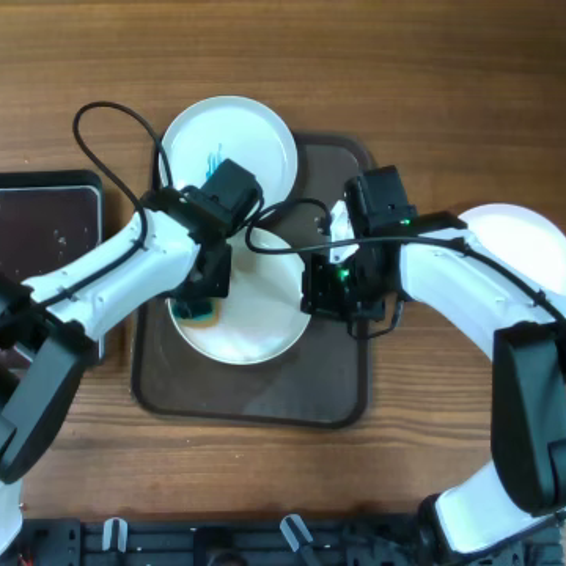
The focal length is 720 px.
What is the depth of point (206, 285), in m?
0.81
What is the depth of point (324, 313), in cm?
82.5
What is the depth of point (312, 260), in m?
0.82
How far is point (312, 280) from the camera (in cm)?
81.7
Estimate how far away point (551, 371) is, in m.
0.46
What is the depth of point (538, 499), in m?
0.46
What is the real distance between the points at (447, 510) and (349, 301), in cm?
24.1
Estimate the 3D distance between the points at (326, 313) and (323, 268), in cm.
5.3
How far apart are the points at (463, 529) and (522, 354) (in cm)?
26.0
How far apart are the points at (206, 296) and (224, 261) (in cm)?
4.5
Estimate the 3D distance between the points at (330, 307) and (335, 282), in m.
0.03
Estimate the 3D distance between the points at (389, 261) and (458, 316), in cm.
11.4
